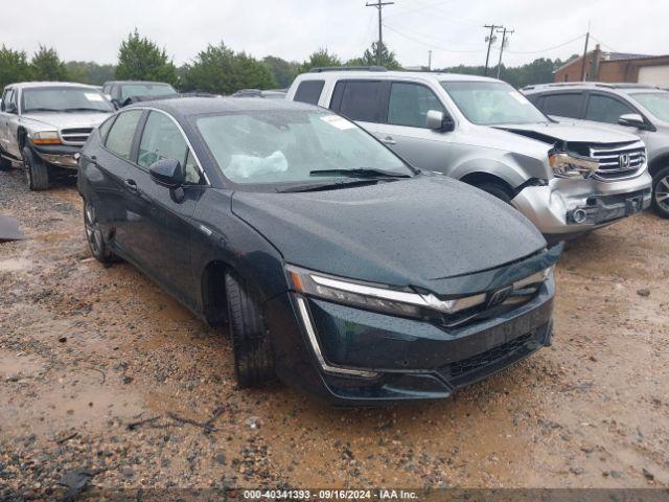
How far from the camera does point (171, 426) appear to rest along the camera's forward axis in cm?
287

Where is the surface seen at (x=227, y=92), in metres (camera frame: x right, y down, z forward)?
(-6.57, -9.71, 34.09)

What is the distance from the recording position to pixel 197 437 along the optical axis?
2.78 meters

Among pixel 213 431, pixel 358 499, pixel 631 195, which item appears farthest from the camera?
pixel 631 195

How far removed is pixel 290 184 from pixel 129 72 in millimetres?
31831

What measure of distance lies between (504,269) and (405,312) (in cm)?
60

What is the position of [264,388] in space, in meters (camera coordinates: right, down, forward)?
(-0.40, 0.79, 3.19)

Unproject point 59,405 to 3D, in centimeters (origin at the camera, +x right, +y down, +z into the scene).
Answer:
(-151, 84, 304)

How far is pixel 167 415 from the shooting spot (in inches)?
116

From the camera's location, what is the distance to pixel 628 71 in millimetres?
38531

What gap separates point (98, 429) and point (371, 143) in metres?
2.66

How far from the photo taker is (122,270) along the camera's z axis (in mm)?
5227

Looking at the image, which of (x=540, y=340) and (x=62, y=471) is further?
(x=540, y=340)

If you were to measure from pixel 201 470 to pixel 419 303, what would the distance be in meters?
1.26

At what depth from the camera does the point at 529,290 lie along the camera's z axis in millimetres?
2953

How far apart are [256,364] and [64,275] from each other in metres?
3.00

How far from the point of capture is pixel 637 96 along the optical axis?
7797mm

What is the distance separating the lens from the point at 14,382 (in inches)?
129

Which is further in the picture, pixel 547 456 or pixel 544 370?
pixel 544 370

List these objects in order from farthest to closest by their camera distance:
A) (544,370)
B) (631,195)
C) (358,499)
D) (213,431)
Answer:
(631,195) > (544,370) > (213,431) > (358,499)

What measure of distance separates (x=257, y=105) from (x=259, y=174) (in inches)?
38.4

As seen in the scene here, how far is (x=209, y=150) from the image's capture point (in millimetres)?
3488
